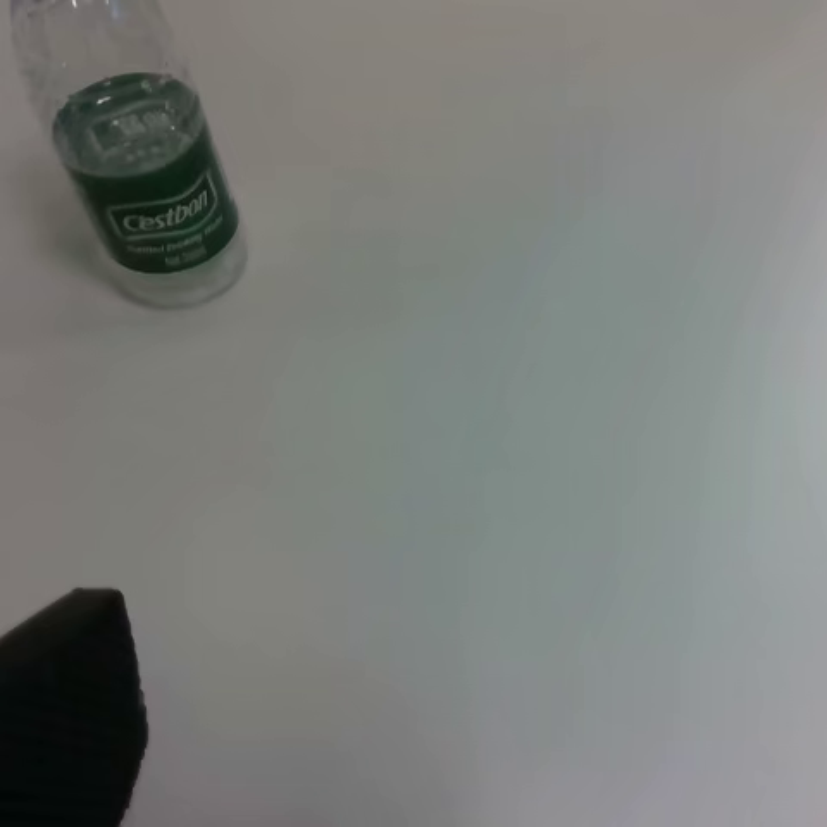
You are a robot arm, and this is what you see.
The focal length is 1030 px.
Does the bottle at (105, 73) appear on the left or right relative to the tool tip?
left
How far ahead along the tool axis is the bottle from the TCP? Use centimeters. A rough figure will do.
25
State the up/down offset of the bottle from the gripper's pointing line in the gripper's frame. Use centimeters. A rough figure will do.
up: 5
